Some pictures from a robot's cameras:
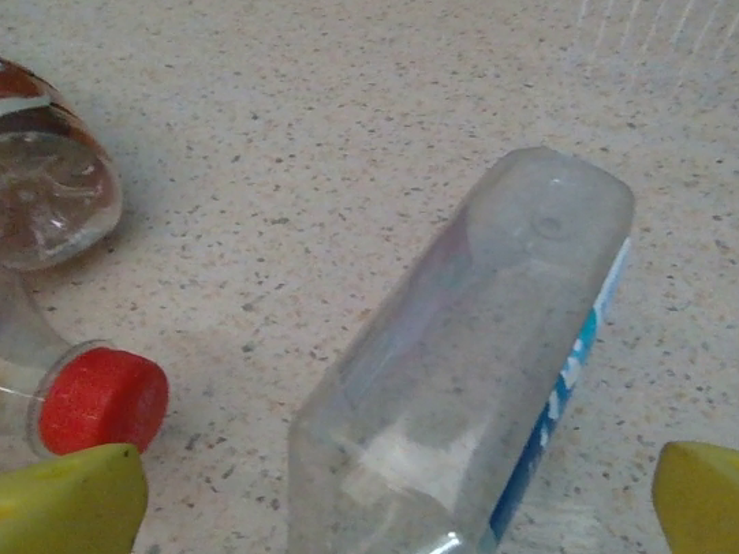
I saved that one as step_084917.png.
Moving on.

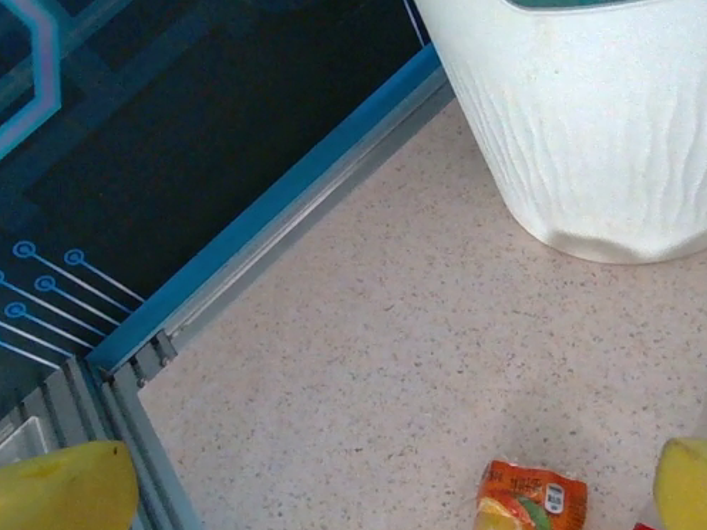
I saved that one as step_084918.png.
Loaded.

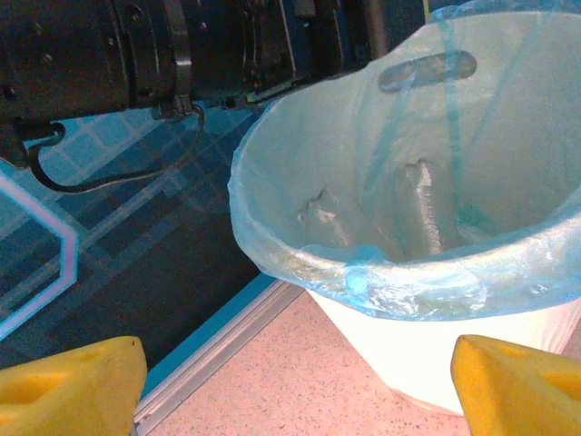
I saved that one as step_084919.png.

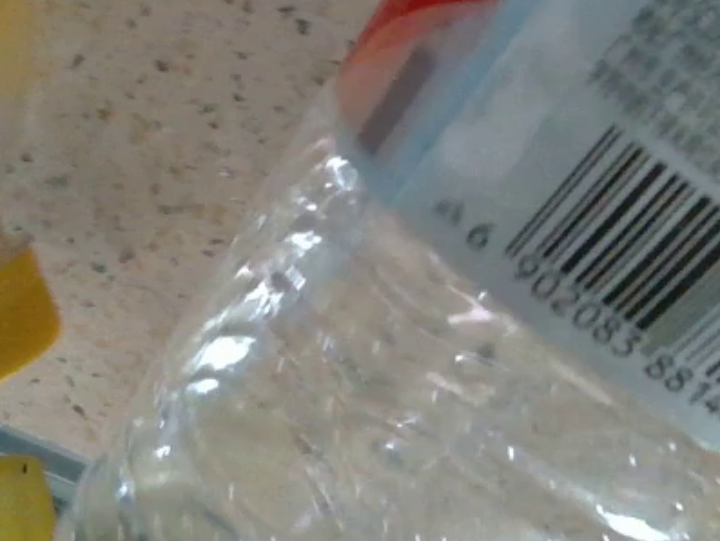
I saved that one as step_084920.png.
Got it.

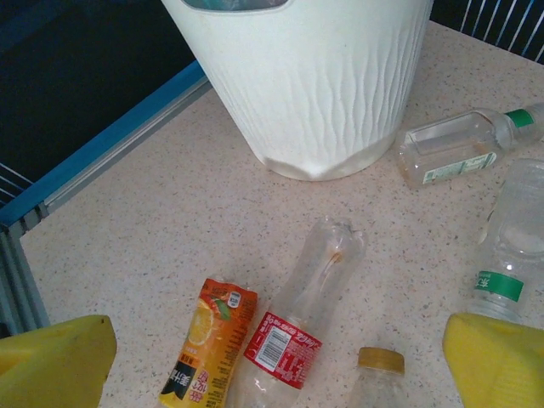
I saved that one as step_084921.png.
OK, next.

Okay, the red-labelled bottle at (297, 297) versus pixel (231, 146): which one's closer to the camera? The nearer one is the red-labelled bottle at (297, 297).
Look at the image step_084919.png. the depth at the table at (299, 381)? The table at (299, 381) sits about 45.6 centimeters away.
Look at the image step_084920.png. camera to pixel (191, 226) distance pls Somewhere near 13.4 centimeters.
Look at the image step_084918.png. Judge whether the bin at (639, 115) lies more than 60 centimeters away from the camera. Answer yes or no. No
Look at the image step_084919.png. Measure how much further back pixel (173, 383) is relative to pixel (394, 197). 14.1 centimeters.
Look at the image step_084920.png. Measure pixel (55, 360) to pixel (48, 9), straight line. 7.5 centimeters or so.
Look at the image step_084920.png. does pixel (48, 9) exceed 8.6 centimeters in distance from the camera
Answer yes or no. Yes
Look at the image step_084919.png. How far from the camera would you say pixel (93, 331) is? Somewhere near 49.8 centimeters.
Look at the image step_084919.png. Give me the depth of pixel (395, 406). About 39.3 centimeters.
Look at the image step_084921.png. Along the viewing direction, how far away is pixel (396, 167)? Roughly 41.2 centimeters.
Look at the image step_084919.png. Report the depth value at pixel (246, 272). About 60.8 centimeters from the camera.
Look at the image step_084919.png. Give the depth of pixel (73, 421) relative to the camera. Estimated at 6.5 centimeters.
